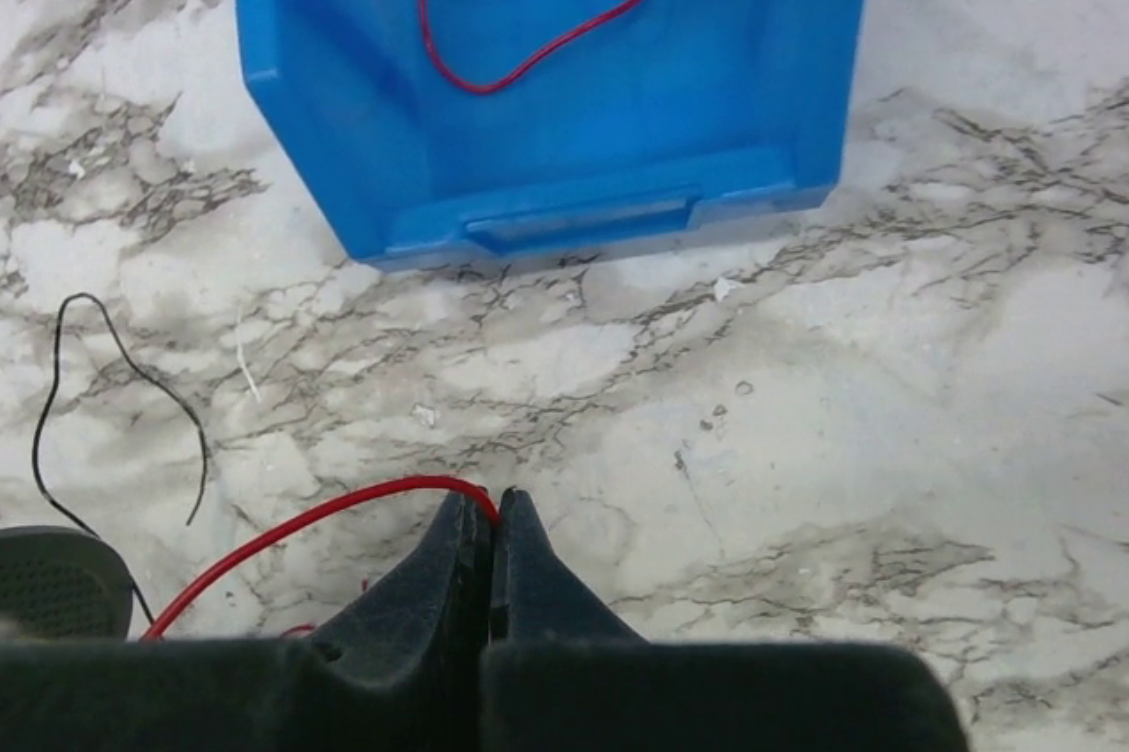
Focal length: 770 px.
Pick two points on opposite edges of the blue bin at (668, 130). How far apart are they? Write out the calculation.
Physical size ≈ 15.3 cm
Edges: (269, 122), (844, 122)
Size in the image = 844 - 269 = 575 px
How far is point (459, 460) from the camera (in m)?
0.300
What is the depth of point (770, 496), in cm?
27.8
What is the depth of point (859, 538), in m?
0.272
